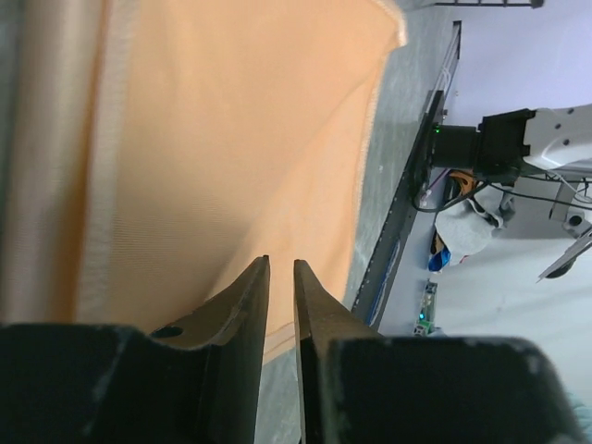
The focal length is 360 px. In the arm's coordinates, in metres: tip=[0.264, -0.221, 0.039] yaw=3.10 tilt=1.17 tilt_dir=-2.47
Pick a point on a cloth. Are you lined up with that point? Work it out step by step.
Cloth: at (210, 152)
Where the gripper would land, going straight down: (231, 256)
Offset right in the image ≈ -0.013 m
Offset up in the image ≈ 0.047 m
Image right, in the arm's axes = (cos(yaw), sin(yaw)) = (cos(3.10), sin(3.10)) = (-0.999, 0.042)
Image up, in the arm's axes = (-sin(yaw), cos(yaw)) = (-0.042, -0.999)
Move = offset right × image right + offset up × image up = -0.013 × (-0.999, 0.042) + 0.047 × (-0.042, -0.999) = (0.011, -0.047) m
Goal = tip + move = (0.264, -0.221) + (0.011, -0.047) = (0.275, -0.268) m
Length of the move = √(0.011² + (-0.047)²) = 0.048 m
Lined up (within 0.02 m)? 0.048 ≥ 0.02, so no
